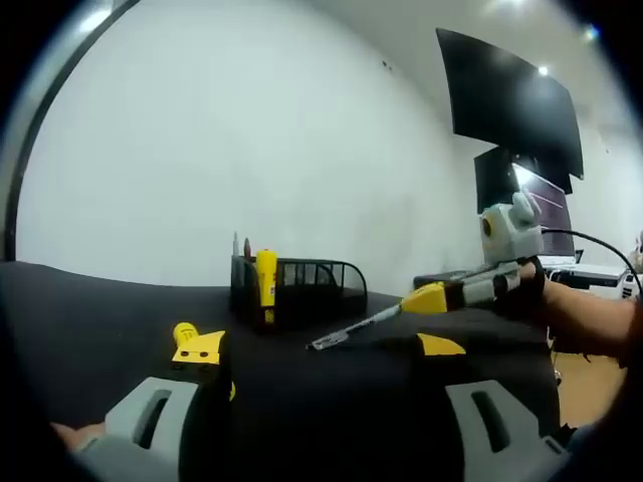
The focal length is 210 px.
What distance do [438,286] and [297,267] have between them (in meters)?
0.281

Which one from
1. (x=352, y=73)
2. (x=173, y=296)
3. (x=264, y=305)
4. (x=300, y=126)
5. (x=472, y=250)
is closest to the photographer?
(x=264, y=305)

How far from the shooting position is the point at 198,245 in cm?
50.5

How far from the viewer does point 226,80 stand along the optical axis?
515mm

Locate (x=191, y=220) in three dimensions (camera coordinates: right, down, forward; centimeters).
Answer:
(-36.4, -5.5, 49.1)

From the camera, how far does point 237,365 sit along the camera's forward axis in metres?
0.166

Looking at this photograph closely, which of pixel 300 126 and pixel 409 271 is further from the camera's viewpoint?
pixel 409 271

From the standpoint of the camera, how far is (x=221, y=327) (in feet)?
0.830

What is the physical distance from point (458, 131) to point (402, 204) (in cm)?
71.6

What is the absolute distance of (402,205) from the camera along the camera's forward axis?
3.597 feet

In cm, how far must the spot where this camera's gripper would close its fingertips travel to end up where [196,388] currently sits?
8.3

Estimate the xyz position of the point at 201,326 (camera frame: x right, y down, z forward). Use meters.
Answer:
(-0.172, 0.118, 0.239)

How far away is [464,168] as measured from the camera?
1760mm

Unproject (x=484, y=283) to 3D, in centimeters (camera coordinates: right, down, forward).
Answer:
(14.8, 4.0, 15.5)

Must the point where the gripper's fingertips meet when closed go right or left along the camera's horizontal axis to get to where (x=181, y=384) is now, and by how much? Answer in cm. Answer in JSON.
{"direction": "left", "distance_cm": 5.6}

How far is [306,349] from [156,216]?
50.4cm

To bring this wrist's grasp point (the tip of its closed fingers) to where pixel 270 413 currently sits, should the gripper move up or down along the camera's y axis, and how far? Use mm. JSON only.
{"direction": "down", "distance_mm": 68}

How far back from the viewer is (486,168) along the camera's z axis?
34.09 inches

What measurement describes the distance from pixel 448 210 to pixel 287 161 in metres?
1.379

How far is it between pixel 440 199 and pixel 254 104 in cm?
137.4

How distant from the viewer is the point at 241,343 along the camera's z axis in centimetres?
21.6

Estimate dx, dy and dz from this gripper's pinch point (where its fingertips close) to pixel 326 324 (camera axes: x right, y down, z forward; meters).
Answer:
(0.002, 0.085, 0.201)

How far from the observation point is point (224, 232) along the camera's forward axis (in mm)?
556

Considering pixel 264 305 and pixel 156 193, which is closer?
pixel 264 305

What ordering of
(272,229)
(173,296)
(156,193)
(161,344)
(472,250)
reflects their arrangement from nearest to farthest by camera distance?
1. (161,344)
2. (173,296)
3. (156,193)
4. (272,229)
5. (472,250)

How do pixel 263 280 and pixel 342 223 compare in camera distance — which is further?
pixel 342 223

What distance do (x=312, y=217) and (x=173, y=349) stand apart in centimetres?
63.8
